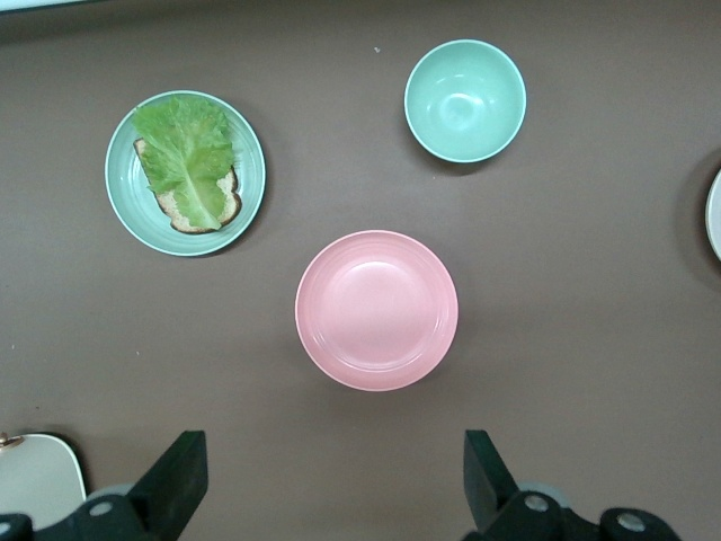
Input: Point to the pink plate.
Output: (x=377, y=310)
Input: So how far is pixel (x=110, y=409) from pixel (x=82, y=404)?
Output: I'd say 1.5 in.
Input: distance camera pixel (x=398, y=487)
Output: Around 22.4 in.
